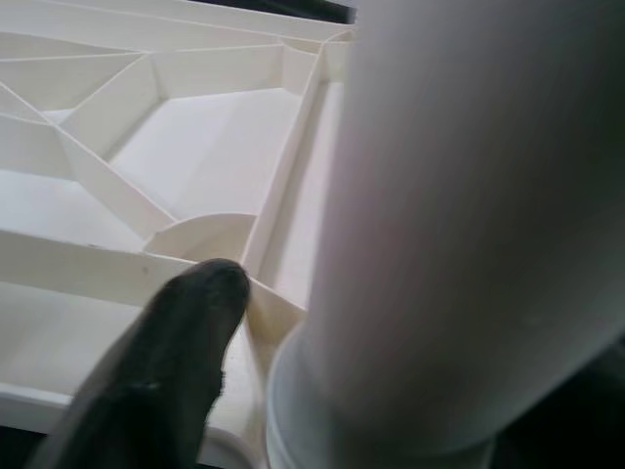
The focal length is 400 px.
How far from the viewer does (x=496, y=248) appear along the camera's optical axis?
0.183 ft

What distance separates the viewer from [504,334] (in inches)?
2.53

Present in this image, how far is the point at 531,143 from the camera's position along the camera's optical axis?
0.158 feet

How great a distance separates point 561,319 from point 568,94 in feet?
0.12

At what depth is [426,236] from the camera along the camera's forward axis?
55mm

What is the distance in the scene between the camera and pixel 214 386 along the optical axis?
0.231ft

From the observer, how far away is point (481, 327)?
0.06m

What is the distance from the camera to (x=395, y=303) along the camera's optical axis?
67 mm

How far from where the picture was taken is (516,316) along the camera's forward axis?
62mm

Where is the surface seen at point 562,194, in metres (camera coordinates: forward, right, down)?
(0.051, 0.033, -0.004)

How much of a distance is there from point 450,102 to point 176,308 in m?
0.06

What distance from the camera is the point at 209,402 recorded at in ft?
0.23

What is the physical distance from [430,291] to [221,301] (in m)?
0.04

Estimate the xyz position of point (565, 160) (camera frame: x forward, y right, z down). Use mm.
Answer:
(48, 31, -8)

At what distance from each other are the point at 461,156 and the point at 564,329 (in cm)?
3.7

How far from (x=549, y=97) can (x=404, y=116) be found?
2.1 cm

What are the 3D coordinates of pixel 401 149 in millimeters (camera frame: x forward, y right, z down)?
(59, 13, -12)
